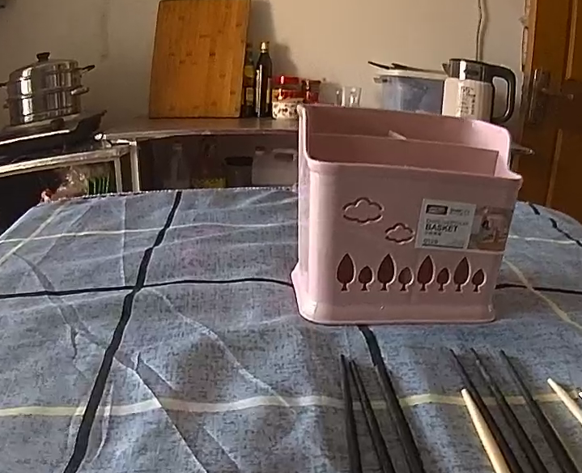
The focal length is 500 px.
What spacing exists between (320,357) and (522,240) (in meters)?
0.36

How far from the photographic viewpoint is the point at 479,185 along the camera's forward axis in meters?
0.31

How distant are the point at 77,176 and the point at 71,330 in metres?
1.16

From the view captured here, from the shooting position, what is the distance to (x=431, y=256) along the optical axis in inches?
12.96

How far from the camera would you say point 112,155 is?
4.093 ft

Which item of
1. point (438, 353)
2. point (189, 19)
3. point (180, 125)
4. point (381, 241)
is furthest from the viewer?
point (189, 19)

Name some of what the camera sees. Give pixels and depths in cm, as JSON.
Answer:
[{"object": "blue checked tablecloth", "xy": [196, 466], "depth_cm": 19.9}, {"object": "pink utensil basket", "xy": [401, 227], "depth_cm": 32.0}]

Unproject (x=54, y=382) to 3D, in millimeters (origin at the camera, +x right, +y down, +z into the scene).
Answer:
(-139, 77, 258)

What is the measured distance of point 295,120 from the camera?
1.57 meters

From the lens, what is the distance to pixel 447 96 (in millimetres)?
1361

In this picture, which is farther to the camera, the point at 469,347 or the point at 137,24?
the point at 137,24

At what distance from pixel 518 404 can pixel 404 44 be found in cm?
166.0

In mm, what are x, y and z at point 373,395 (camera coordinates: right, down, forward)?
(45, 84, 254)

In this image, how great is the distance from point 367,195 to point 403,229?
3.4 centimetres

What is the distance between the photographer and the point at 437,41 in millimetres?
1680

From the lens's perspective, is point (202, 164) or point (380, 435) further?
point (202, 164)

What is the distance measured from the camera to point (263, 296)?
0.36m

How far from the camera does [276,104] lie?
1.61m
